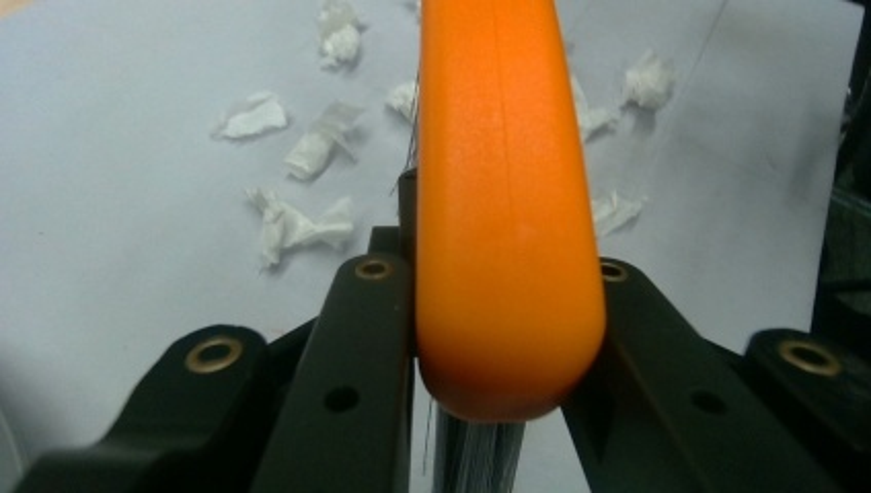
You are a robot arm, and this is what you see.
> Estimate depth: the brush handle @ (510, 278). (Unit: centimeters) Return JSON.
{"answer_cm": 7.0}
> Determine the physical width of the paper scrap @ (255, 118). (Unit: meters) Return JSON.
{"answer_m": 0.037}
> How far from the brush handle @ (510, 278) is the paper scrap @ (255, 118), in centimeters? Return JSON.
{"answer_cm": 23.9}
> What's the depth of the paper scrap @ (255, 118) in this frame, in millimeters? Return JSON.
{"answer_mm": 261}
